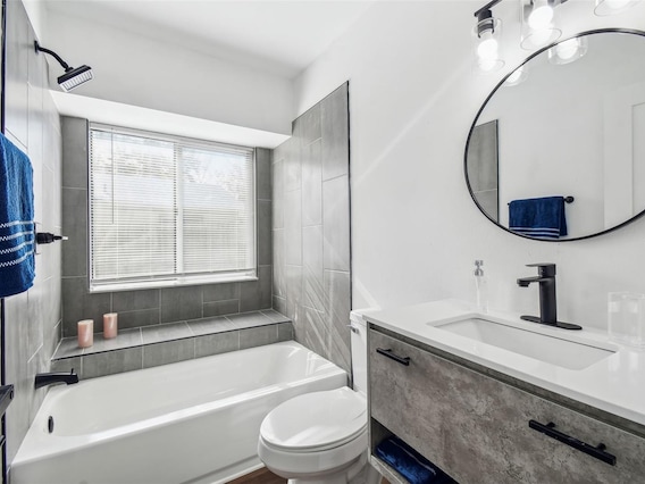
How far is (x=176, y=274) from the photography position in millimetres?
2935

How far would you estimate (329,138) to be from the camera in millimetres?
2371

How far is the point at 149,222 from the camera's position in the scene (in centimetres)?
281

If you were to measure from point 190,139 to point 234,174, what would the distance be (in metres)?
0.49

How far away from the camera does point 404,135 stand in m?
1.75

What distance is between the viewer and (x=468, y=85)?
142cm

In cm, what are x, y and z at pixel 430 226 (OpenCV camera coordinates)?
(53, -8, 161)

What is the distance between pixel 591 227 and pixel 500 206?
12.3 inches

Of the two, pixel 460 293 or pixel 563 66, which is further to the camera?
pixel 460 293

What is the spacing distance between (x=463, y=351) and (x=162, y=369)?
87.4 inches

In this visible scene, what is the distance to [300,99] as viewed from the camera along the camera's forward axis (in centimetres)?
279

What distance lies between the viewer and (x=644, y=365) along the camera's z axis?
0.76 metres

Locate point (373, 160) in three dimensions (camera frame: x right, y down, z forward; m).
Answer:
(0.30, -0.49, 1.98)

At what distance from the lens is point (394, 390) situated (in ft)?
3.60

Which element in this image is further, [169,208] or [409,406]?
[169,208]

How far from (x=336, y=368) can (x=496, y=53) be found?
6.46 feet

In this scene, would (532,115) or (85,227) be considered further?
(85,227)

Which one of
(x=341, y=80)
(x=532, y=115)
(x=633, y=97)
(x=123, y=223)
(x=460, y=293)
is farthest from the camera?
(x=123, y=223)

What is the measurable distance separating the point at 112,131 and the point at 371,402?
279cm

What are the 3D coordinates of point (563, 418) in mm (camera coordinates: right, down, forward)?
(489, 358, 664)

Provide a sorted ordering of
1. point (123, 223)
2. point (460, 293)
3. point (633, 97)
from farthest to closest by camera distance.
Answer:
point (123, 223), point (460, 293), point (633, 97)

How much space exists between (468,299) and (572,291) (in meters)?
0.39

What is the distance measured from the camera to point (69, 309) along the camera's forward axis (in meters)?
2.49
